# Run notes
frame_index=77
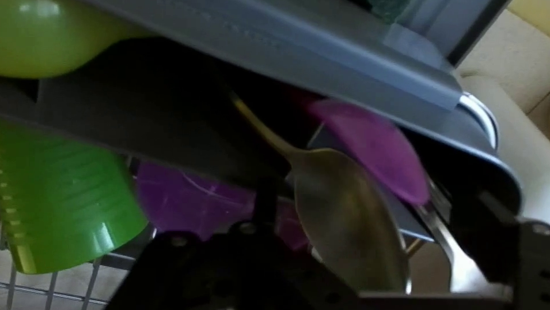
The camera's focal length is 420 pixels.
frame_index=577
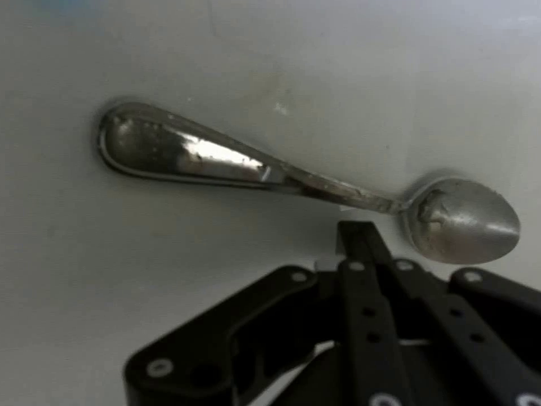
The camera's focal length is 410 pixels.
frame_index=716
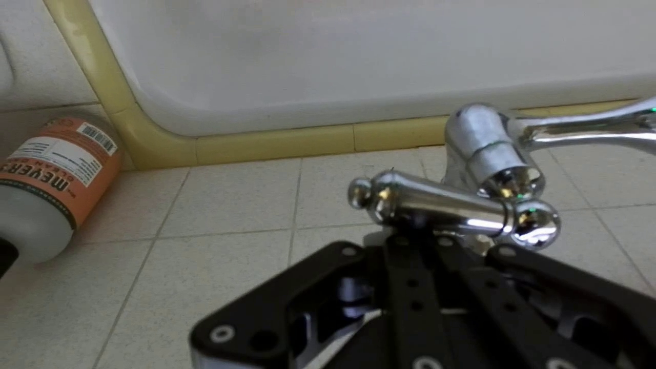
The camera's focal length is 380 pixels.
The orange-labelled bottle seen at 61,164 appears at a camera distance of 27.8 cm.
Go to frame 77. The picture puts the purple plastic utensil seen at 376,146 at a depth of 11.5 cm.
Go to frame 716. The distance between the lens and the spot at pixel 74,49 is 29.4 cm.
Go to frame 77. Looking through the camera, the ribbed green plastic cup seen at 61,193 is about 22.2 cm away.
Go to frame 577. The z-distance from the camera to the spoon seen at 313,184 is 16.0 cm.
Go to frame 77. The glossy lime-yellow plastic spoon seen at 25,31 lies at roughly 12.3 cm from the camera.
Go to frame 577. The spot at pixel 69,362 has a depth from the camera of 13.7 cm.
